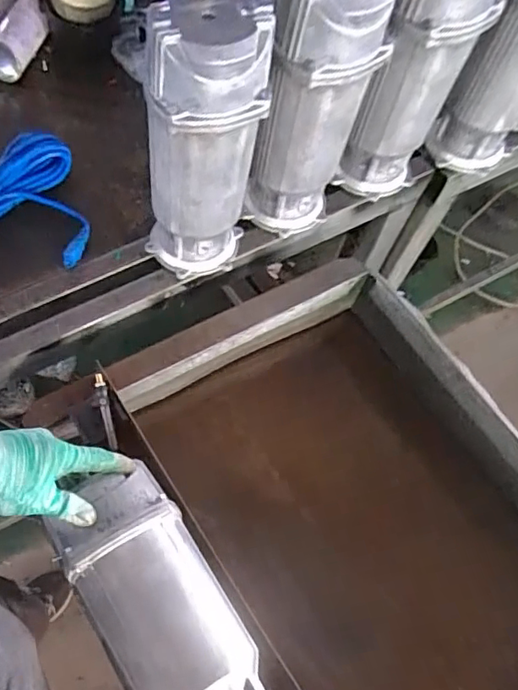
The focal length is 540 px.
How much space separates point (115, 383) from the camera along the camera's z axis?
2.244ft

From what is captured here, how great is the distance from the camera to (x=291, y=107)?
0.728 metres

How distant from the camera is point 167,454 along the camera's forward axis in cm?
77.9

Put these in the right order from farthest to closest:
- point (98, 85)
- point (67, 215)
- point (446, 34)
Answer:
1. point (98, 85)
2. point (67, 215)
3. point (446, 34)

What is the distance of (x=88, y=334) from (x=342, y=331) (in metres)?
0.460

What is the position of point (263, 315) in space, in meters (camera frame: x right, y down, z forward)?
(-0.004, -0.030, 0.797)

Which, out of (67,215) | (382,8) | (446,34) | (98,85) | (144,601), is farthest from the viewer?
(98,85)

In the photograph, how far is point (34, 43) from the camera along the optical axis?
101.8cm

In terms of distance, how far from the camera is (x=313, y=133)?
749 millimetres

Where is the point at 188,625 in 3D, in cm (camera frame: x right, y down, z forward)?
(-6.4, 25.4, 43.9)

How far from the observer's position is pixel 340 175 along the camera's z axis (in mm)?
949

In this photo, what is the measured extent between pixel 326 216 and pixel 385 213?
0.508ft

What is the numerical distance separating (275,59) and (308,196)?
21.6 centimetres

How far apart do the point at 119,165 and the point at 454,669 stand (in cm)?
93.2

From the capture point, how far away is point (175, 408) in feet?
2.613

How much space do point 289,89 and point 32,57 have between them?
57.6cm

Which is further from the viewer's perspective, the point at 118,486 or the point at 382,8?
the point at 382,8

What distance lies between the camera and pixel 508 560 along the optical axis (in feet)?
2.542

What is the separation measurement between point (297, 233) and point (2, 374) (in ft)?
1.620

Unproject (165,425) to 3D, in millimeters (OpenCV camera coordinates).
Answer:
(-146, 126, 785)

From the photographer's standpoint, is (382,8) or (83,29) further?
(83,29)

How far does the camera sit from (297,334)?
0.907 m
